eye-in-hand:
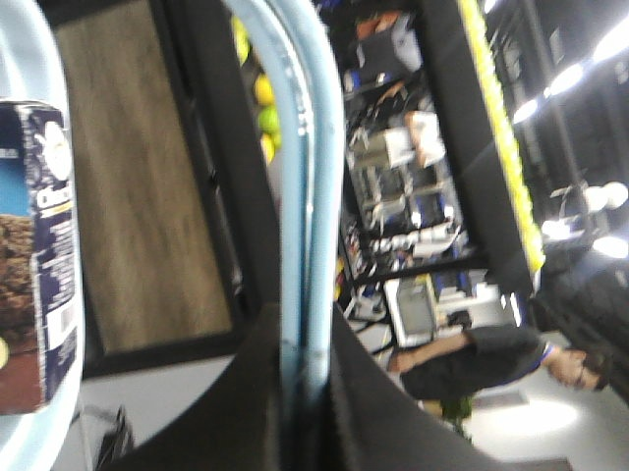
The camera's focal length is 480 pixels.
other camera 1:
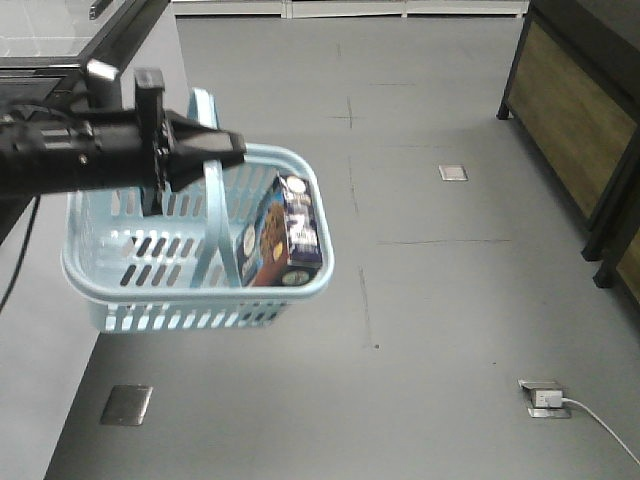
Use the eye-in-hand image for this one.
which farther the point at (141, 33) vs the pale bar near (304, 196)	The point at (141, 33)
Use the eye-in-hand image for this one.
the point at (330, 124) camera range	82 millimeters
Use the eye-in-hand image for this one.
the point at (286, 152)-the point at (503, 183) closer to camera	The point at (286, 152)
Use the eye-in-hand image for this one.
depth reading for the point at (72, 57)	1359 millimeters
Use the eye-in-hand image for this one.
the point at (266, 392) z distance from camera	81 millimeters
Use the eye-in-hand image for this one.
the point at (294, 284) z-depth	87 millimeters
